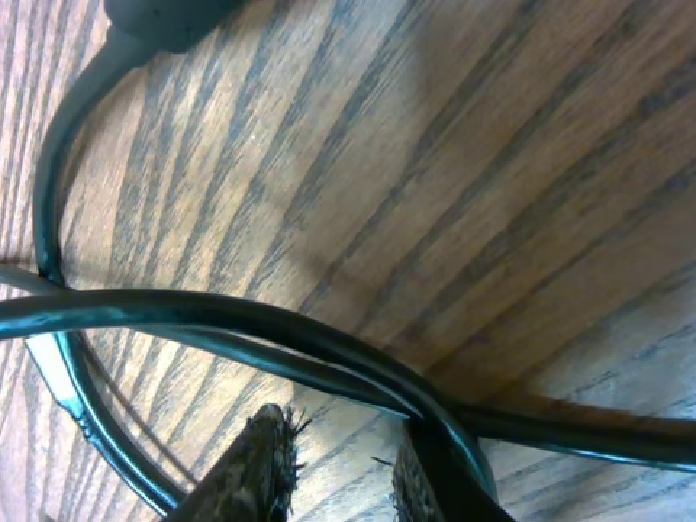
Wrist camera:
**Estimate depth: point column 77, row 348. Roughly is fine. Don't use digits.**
Thirteen centimetres.

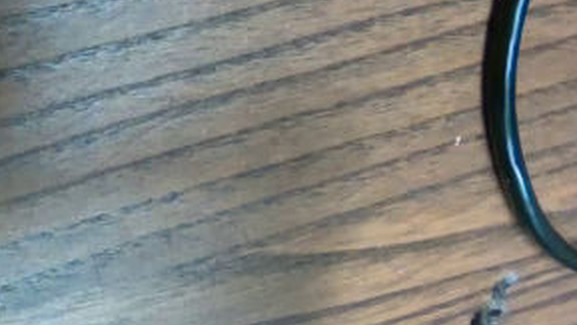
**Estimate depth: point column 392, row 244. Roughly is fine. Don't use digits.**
Fourteen centimetres.

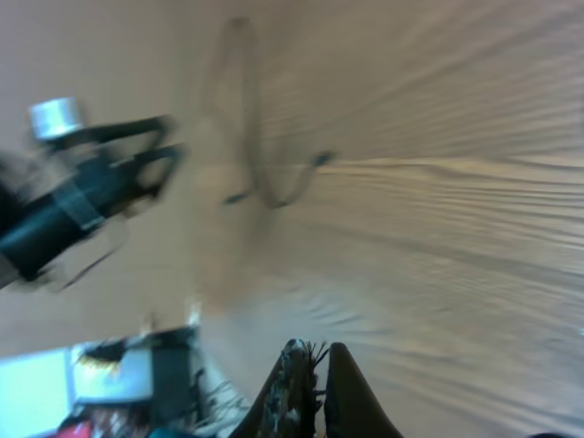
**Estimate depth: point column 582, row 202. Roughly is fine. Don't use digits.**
Twenty-two centimetres.

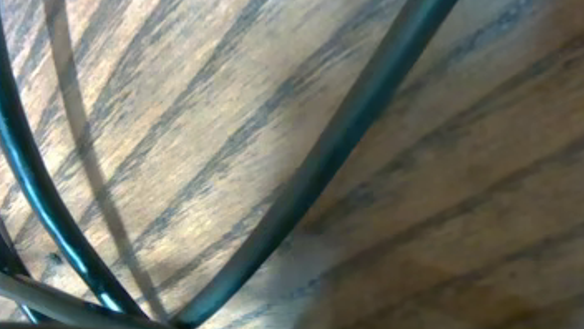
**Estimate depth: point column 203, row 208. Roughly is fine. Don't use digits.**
Nine centimetres.

